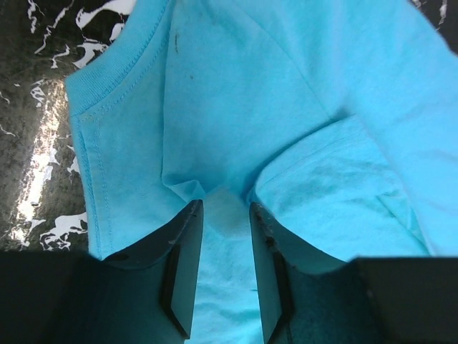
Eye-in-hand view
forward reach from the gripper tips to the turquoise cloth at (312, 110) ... 7.4 centimetres
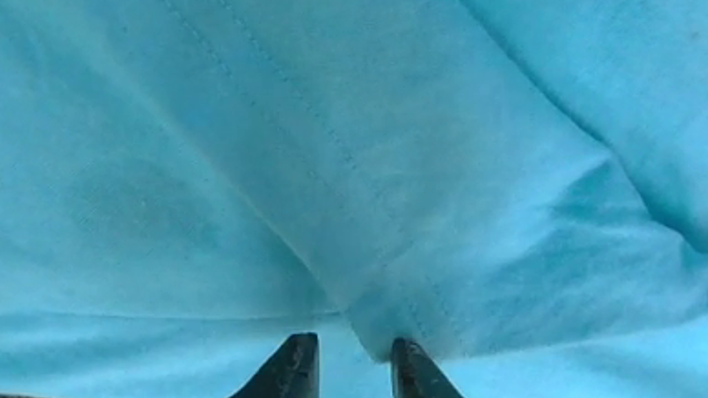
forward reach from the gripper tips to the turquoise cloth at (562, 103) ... 3.3 centimetres
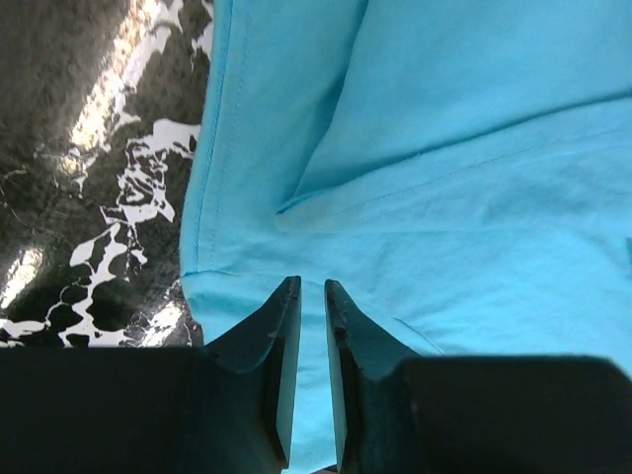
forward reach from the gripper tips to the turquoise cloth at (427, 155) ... 4.7 centimetres
